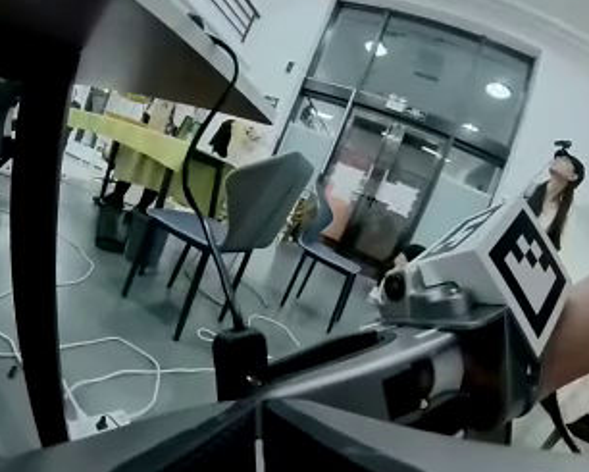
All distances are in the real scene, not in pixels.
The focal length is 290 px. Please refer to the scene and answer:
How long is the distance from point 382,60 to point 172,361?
5.265 m

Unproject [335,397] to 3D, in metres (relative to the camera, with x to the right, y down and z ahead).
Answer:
(0.019, 0.068, 0.114)

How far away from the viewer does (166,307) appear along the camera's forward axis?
3.948ft

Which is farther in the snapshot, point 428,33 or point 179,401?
point 428,33

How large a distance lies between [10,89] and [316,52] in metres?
4.811

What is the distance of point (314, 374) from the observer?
12.3 centimetres

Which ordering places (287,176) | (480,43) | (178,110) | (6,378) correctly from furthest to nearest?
(480,43) → (178,110) → (287,176) → (6,378)

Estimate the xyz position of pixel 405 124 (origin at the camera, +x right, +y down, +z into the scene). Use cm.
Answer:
(175.2, -175.8, 442.6)

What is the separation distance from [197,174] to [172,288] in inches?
30.39

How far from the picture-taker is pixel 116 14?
140mm

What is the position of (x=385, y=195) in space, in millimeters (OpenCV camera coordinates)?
(1428, -637, 4533)

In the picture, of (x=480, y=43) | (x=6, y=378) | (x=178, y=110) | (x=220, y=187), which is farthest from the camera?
(x=480, y=43)

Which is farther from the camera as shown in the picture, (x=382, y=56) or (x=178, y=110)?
(x=382, y=56)

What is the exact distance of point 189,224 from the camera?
109.5 centimetres

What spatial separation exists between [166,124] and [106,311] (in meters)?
1.085

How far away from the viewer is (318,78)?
4743 millimetres

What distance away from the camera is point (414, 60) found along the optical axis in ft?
14.311

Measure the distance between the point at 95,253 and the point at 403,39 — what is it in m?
5.412

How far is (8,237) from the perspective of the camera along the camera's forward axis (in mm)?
1057

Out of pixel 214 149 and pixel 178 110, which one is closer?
pixel 178 110

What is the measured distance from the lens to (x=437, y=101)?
14.068 ft

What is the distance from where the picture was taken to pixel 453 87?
166.40 inches

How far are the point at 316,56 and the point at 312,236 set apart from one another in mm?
4227
